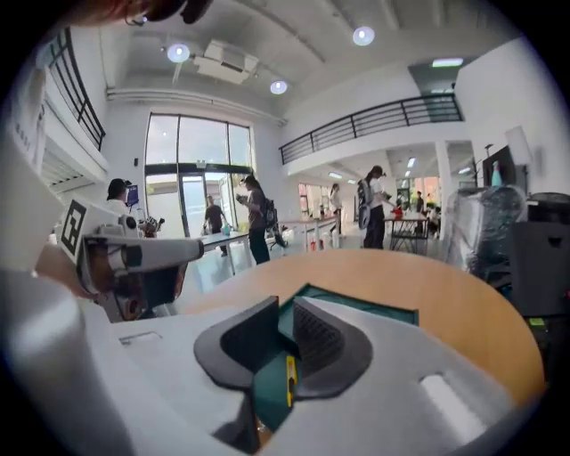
estimated 3D distance, the green box at x=375, y=306 to pixel x=331, y=261 - 0.41 metres
estimated 3D distance, pixel x=200, y=209 to pixel x=296, y=145 - 3.94 metres
estimated 3D distance, pixel x=304, y=279 to pixel x=225, y=180 - 4.42 metres
